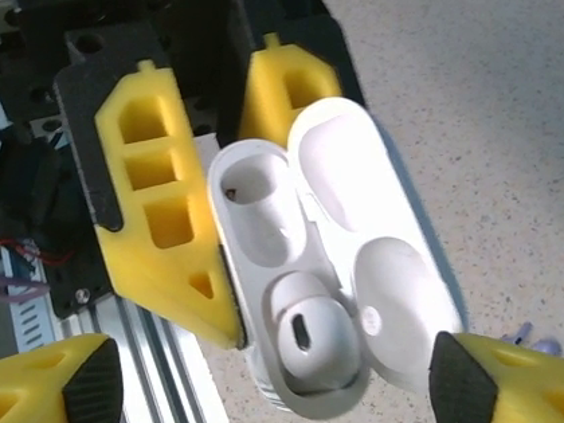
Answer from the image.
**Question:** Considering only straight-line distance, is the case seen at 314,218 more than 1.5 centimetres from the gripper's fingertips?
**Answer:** Yes

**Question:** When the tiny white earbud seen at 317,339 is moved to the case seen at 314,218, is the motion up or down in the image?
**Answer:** Up

